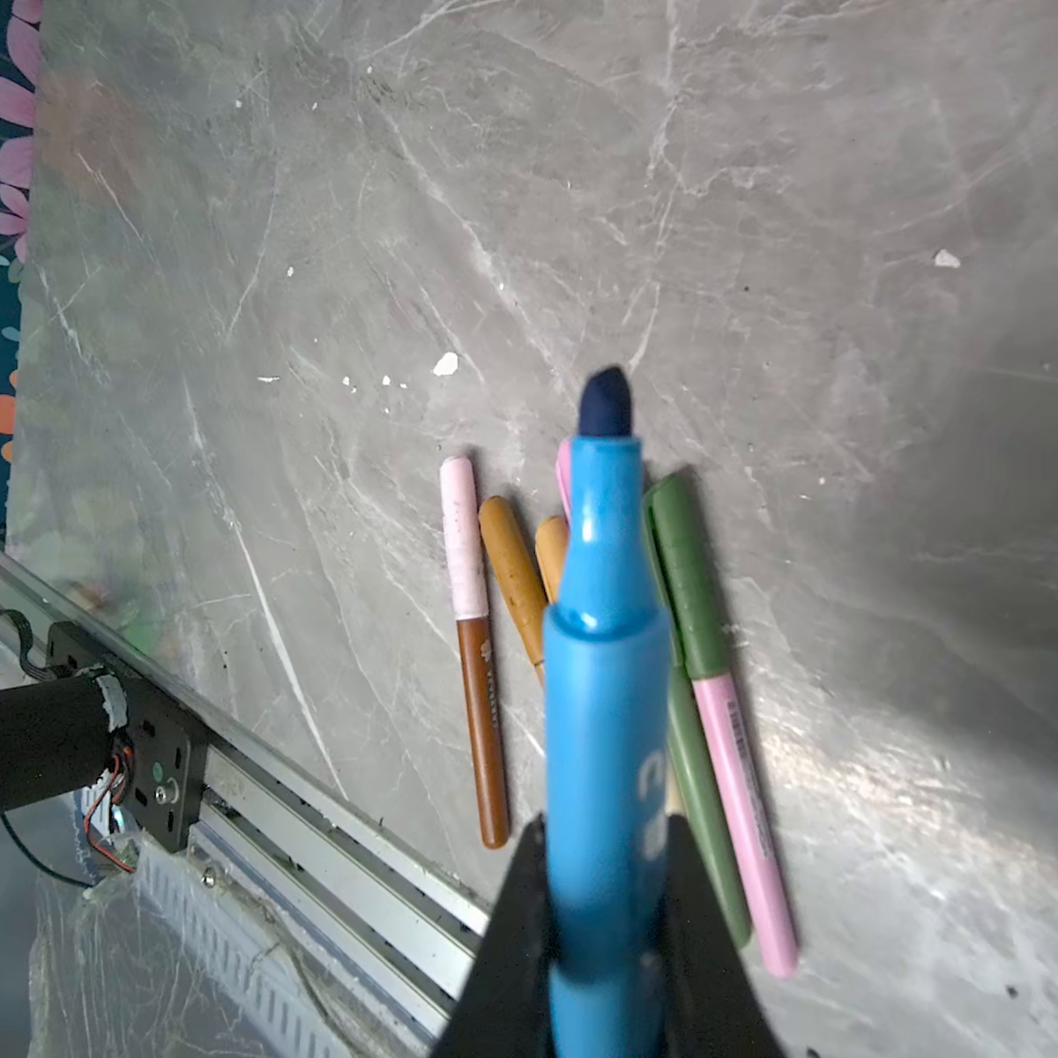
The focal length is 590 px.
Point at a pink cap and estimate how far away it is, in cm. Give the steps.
Pixel: (469, 597)
Edges: (453, 458), (471, 618)
Size in the image = sqrt((471 - 453)**2 + (618 - 458)**2) = 161 px
Physical size ~ 5.7 cm
Depth = focal length * physical size / size in the image = 590 * 5.7 / 161 = 20.9 cm
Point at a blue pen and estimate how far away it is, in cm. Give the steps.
Pixel: (604, 622)
Edges: (547, 712), (666, 712)
Size in the image = 666 - 547 = 119 px
Physical size ~ 1.3 cm
Depth = focal length * physical size / size in the image = 590 * 1.3 / 119 = 6.4 cm
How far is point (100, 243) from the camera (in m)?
0.408
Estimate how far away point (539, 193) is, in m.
0.220
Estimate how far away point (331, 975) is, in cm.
27.0
